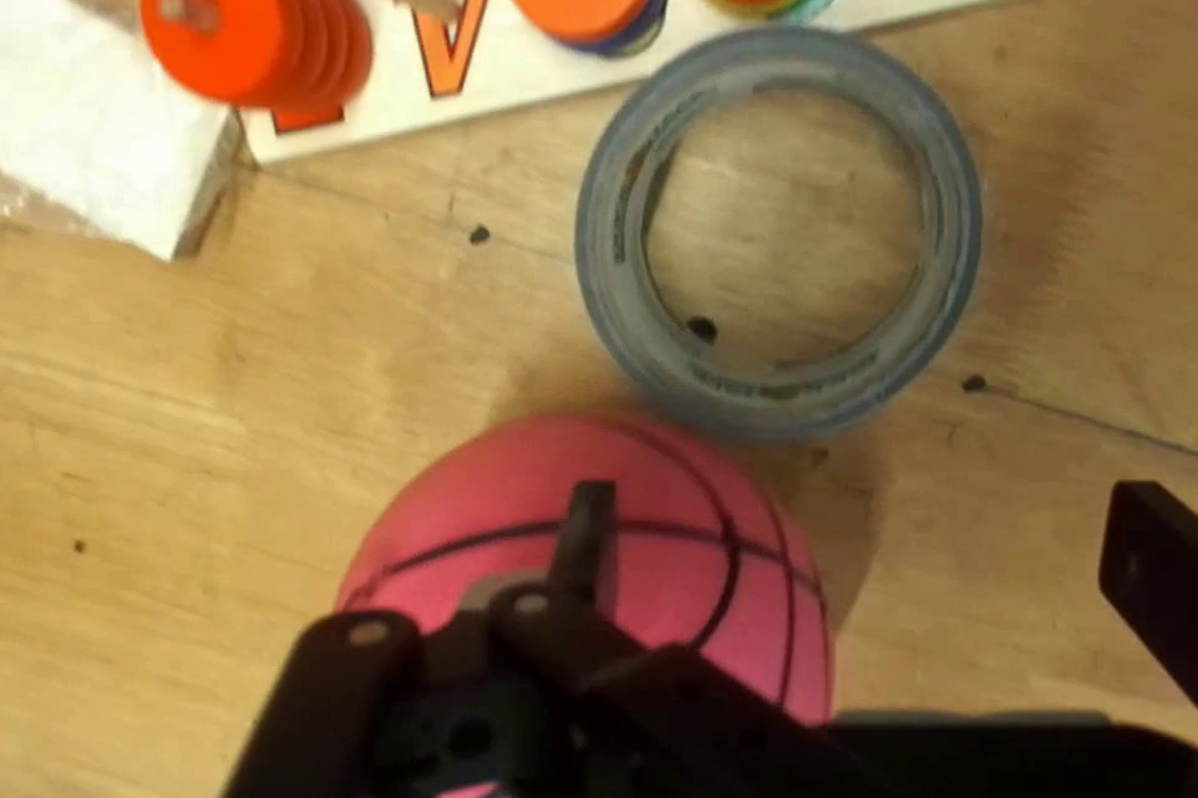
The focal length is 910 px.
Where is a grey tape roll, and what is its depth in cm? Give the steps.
Pixel: (796, 401)
Opposite edges: (631, 378), (924, 85)
Size in pixels = √((924 − 631)² + (378 − 85)²) = 414 px
True size ≈ 9.0 cm
Depth = focal length × true size ÷ size in pixels = 910 × 9.0 ÷ 414 = 19.8 cm
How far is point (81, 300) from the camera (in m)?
0.29
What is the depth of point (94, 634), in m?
0.32
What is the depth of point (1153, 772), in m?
0.09
